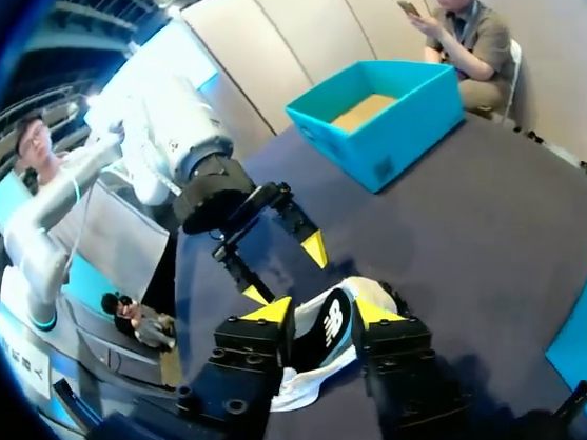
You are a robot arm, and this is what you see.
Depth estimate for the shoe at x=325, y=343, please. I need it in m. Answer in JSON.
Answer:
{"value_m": 0.231}
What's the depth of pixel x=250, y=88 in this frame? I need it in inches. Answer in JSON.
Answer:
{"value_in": 64.4}
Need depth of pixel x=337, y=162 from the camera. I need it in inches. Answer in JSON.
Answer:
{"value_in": 19.6}
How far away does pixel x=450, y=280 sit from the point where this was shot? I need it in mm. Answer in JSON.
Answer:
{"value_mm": 238}
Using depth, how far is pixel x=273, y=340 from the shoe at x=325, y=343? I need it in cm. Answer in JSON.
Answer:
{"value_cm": 19.3}
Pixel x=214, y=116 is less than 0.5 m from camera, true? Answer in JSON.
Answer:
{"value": true}
